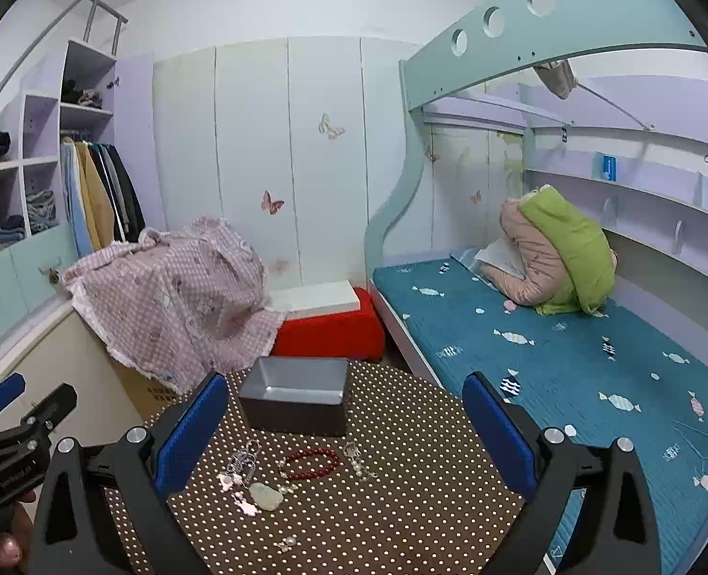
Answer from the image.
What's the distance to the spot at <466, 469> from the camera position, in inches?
~11.4 inches
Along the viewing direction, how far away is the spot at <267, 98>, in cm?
~125.3 centimeters
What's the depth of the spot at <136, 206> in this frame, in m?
~1.161 meters
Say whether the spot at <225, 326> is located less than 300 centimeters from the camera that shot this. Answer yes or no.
yes
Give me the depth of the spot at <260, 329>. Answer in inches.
~52.3 inches
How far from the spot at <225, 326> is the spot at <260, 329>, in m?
~0.211 meters
